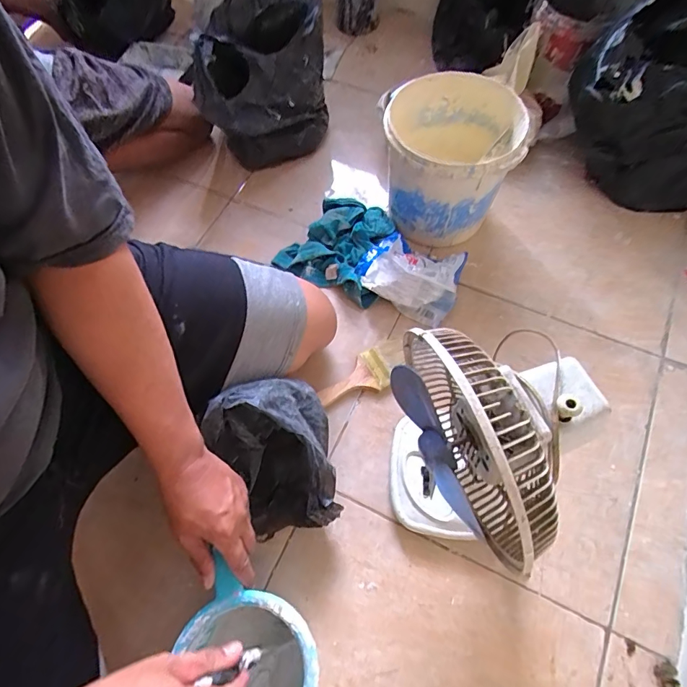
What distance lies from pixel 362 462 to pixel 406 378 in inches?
10.66

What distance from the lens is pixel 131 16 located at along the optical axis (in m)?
0.95

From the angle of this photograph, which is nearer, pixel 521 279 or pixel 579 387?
pixel 579 387

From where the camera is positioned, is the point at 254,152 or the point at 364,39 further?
the point at 364,39

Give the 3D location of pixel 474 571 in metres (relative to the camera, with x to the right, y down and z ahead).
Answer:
(0.169, 0.295, 0.553)

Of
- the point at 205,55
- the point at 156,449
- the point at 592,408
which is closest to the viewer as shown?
the point at 592,408

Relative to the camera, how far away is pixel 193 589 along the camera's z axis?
0.56m

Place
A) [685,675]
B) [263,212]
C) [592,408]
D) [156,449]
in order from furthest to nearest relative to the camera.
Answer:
[263,212] → [685,675] → [156,449] → [592,408]

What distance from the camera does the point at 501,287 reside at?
28.90 inches

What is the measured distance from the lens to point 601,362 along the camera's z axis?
0.67 m

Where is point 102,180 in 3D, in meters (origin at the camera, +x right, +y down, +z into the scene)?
(-0.178, -0.120, 0.315)

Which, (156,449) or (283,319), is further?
(283,319)

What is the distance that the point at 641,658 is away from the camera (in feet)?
1.65

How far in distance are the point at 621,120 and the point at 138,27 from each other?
1.01m

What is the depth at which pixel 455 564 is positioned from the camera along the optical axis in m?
0.56

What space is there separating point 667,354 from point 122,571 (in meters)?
0.86

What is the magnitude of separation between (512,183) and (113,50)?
0.93m

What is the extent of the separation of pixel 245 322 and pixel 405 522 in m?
0.33

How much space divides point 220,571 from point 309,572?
152mm

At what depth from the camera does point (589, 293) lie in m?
0.73

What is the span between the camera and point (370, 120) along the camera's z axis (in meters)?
0.86

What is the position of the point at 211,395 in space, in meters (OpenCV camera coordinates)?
(-0.155, 0.061, 0.505)

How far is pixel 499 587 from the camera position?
0.54 meters
